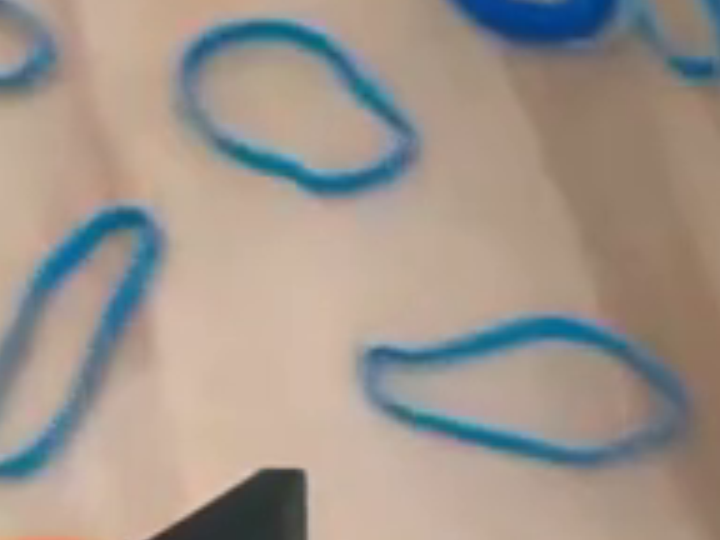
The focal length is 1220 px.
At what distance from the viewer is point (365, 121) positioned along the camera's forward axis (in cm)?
33.2

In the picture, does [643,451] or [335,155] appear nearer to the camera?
[643,451]

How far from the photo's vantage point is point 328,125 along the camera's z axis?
333mm

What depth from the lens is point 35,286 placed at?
0.32 metres

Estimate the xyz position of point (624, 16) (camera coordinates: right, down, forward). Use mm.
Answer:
(75, -71, 339)

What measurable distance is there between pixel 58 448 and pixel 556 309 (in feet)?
0.41

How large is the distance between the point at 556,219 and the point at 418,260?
0.04m

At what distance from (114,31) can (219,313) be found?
96 mm

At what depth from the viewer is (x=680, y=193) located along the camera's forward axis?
1.024ft

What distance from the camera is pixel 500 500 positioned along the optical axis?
10.99 inches

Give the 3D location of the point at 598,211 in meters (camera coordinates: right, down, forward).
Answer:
(0.062, -0.015, 0.312)

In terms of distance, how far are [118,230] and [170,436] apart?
0.197 ft

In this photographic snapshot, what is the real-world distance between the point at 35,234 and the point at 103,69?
53 mm

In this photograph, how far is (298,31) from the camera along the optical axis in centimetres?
34.5

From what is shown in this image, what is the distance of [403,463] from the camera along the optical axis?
286mm

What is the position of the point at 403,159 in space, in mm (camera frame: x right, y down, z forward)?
(12, -29, 325)

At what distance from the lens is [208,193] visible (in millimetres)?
326

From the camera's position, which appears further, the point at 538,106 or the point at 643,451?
the point at 538,106

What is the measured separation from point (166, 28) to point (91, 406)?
115mm

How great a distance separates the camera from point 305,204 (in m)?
0.32
